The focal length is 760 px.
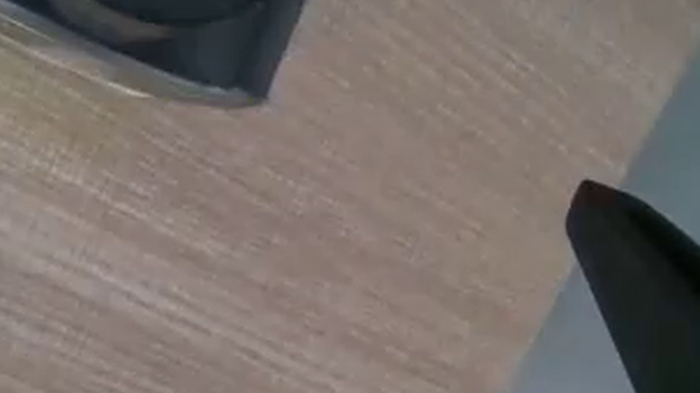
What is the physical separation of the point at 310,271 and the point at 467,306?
0.224ft

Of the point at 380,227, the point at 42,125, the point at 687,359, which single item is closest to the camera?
the point at 687,359

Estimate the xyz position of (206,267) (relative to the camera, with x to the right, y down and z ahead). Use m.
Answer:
(-0.047, 0.023, 0.241)

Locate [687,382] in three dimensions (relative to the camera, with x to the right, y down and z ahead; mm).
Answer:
(42, 24, 104)

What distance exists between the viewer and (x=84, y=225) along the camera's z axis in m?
0.219

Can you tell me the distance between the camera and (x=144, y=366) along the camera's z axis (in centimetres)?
23.6

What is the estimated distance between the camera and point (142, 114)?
222mm

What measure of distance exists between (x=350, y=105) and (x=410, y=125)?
0.025m

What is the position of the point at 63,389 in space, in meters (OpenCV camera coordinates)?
(-0.090, 0.061, 0.224)

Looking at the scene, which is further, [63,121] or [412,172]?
[412,172]

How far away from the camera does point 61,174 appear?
0.213 meters

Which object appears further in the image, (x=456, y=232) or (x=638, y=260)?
(x=456, y=232)

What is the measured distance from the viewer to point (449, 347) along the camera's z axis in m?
0.295

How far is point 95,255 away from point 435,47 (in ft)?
0.438

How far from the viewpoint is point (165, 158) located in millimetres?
227

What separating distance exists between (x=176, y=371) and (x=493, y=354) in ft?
0.418

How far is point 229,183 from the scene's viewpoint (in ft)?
0.783

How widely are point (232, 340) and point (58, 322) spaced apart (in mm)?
60

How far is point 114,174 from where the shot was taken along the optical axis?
0.221 metres

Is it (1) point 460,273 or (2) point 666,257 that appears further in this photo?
(1) point 460,273

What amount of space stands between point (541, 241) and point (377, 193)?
0.076 m

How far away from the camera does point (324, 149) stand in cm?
25.4

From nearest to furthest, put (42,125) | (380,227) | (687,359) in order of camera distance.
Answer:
(687,359), (42,125), (380,227)
